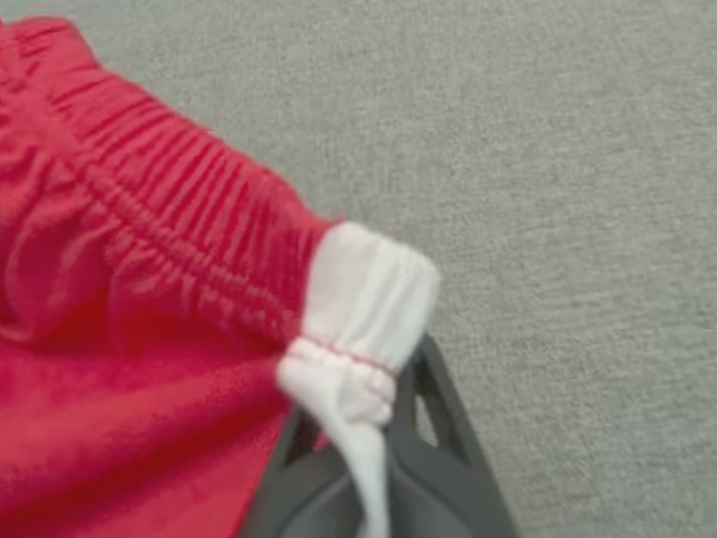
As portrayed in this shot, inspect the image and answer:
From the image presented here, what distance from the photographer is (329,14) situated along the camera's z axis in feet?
0.92

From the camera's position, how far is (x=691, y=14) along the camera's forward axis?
0.24m

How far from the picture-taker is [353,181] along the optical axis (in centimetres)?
20.9

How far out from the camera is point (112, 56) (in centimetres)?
28.4

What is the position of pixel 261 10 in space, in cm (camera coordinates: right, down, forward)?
(-3.6, -9.8, 29.2)

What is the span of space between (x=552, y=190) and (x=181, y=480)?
116 mm

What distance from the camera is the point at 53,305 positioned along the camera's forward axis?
139 mm

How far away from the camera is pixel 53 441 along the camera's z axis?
0.418ft

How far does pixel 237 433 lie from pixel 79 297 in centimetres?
3.9

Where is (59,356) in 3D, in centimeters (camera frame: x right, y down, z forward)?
(-5.6, 1.6, 14.2)

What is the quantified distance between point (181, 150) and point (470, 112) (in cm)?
10.2

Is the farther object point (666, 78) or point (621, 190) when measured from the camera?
point (666, 78)

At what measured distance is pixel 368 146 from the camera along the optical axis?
0.22 meters

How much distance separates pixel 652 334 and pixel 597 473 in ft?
0.11

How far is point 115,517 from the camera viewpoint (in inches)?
5.11

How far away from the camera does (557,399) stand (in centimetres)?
15.5

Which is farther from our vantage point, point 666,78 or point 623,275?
point 666,78

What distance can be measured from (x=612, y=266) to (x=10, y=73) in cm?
14.0

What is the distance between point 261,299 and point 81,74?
0.07 meters

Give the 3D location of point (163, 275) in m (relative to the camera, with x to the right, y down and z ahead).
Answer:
(-0.035, 0.001, 0.136)
